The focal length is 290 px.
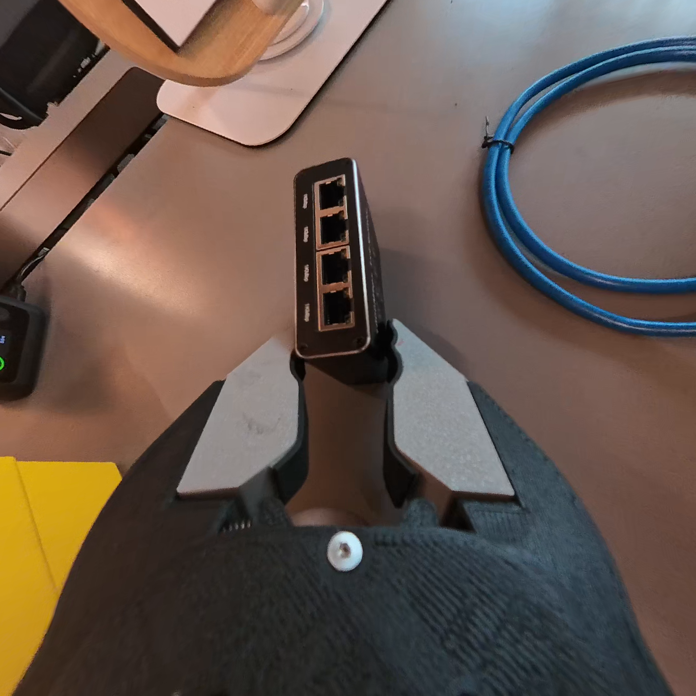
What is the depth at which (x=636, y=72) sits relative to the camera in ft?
0.541

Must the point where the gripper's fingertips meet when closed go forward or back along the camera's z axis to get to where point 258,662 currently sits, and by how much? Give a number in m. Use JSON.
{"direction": "back", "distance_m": 0.113}

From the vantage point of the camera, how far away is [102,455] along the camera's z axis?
0.186 m

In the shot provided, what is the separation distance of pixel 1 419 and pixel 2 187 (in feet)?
0.878

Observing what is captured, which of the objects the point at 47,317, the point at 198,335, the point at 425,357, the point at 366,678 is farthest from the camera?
the point at 47,317

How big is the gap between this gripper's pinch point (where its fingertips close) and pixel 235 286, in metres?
0.092

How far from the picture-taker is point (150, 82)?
293 mm

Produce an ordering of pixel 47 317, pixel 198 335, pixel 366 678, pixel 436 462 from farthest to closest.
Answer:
pixel 47 317, pixel 198 335, pixel 436 462, pixel 366 678

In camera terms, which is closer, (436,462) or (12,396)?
(436,462)

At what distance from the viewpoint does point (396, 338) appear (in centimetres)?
11.4

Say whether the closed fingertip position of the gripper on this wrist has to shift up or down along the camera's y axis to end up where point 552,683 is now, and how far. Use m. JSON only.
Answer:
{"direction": "down", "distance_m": 0.058}

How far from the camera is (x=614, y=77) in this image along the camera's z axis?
0.168 metres

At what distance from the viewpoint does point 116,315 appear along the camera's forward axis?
21.7 cm

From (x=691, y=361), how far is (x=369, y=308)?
0.463 ft

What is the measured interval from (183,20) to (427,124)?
0.466 ft

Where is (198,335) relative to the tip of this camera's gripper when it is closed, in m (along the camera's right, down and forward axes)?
(-0.099, 0.007, 0.042)

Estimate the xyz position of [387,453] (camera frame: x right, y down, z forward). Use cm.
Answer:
(1.0, 2.7, 7.5)

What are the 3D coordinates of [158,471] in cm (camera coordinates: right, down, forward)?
(-4.3, 2.8, 6.6)

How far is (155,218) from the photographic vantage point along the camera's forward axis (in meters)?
0.236

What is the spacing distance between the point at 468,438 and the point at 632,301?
4.99 inches

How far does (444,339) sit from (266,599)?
5.22 inches

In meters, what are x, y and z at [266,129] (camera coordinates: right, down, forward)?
(-0.063, -0.170, 0.226)

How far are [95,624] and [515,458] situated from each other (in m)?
0.084

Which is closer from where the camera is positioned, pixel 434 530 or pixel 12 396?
pixel 434 530

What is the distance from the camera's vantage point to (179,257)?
0.714 feet

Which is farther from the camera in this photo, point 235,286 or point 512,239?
point 235,286

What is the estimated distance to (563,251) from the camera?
150 mm
